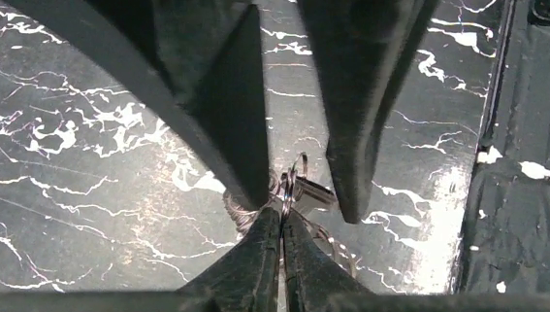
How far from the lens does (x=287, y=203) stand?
0.142 metres

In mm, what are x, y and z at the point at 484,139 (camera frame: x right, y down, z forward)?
(159, -12, 312)

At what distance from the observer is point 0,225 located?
0.329m

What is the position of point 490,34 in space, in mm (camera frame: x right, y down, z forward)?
(179, -101, 344)

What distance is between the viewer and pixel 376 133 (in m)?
0.095

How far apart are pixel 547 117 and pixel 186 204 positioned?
283 millimetres

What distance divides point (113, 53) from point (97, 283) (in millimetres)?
266

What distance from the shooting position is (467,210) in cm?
29.4

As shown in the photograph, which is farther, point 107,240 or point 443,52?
point 443,52

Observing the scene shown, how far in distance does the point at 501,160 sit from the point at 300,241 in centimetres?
25.7

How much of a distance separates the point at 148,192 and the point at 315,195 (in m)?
0.208

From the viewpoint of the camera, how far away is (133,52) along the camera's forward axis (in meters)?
0.080

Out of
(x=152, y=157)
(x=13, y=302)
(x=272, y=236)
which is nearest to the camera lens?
(x=13, y=302)

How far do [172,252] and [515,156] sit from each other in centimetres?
26.3

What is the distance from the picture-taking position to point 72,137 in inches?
13.82

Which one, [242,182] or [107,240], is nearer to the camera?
[242,182]

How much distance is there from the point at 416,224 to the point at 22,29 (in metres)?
0.392

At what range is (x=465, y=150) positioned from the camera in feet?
1.013

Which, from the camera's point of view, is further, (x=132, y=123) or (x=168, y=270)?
(x=132, y=123)

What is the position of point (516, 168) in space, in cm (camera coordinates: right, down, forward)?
(17.7, 0.9, 30.1)

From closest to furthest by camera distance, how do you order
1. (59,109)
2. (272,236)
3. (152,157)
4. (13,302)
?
(13,302) < (272,236) < (152,157) < (59,109)

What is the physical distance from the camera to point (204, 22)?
0.314 feet

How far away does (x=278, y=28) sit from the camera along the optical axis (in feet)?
1.211
